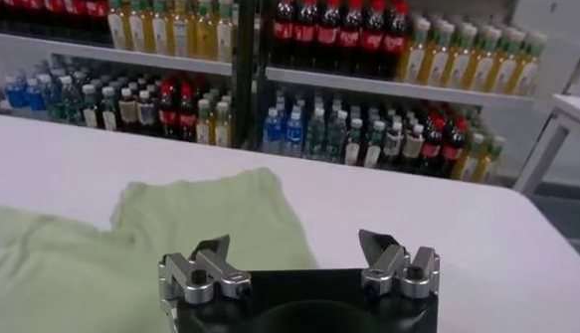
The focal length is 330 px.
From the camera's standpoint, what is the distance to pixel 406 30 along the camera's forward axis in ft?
3.464

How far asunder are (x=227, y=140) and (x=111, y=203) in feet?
2.942

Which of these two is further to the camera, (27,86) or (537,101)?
(27,86)

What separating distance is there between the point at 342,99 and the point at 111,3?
870 mm

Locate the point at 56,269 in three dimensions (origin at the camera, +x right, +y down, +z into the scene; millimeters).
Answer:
(-190, 84, 263)

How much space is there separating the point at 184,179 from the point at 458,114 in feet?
3.732

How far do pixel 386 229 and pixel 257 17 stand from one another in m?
0.805

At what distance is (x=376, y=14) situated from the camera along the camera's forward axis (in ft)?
3.360

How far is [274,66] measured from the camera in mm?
1083

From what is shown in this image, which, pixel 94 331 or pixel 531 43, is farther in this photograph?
pixel 531 43

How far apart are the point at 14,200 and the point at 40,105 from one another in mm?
1146

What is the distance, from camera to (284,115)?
120.8cm

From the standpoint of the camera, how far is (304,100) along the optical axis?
128.5 centimetres

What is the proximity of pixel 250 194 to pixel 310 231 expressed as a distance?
0.275 ft

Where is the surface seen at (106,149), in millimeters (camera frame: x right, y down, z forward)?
(-236, -22, 422)

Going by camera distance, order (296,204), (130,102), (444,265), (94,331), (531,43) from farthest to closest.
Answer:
(130,102) > (531,43) > (296,204) > (444,265) > (94,331)

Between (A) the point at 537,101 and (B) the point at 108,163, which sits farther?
(A) the point at 537,101

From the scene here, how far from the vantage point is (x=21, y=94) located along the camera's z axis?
121.8cm

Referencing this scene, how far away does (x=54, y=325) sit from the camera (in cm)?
22.6

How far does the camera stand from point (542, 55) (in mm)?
1037

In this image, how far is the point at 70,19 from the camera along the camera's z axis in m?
1.097

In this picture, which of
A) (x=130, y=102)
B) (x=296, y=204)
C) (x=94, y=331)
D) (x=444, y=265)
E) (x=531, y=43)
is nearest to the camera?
(x=94, y=331)

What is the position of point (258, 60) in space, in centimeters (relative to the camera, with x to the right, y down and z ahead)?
(-9.9, -32.9, 102.4)
